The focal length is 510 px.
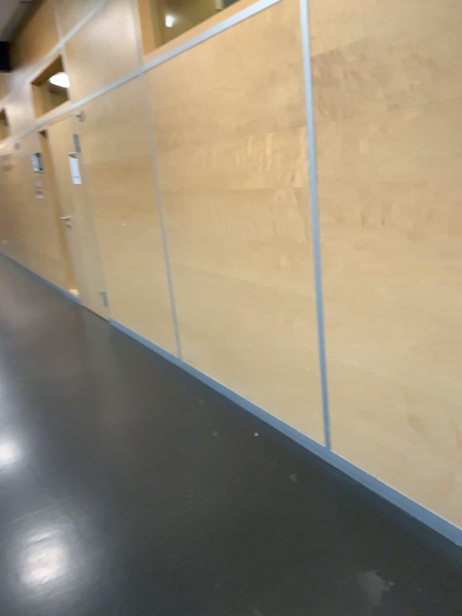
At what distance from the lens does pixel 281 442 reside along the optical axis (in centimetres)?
268

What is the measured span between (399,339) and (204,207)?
59.2 inches

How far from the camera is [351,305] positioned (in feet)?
6.91

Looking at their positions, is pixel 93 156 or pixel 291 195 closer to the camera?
pixel 291 195

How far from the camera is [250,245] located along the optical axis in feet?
8.72

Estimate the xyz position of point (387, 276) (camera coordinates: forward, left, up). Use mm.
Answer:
(1900, -585, 91)

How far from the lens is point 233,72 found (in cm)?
245

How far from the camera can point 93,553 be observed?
6.63 ft

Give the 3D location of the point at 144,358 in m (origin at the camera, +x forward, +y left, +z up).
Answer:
(4.17, 0.70, -0.47)

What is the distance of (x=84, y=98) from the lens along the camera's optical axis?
14.2 feet

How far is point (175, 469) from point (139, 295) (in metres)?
1.98

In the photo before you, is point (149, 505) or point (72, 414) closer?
point (149, 505)

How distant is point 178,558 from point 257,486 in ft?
1.72

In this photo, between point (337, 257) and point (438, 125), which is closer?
point (438, 125)

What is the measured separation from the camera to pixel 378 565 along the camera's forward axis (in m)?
1.82

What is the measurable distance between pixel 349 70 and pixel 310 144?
0.34 m

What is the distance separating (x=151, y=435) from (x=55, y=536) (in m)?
0.83

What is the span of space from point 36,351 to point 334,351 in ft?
10.2

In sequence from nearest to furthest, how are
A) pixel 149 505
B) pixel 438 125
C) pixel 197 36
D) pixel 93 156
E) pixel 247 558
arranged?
pixel 438 125
pixel 247 558
pixel 149 505
pixel 197 36
pixel 93 156

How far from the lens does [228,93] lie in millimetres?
2525

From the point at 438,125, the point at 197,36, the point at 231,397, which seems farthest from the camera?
the point at 231,397

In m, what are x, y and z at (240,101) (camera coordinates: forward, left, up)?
(2.45, -0.05, 0.96)

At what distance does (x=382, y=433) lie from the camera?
2.10 m
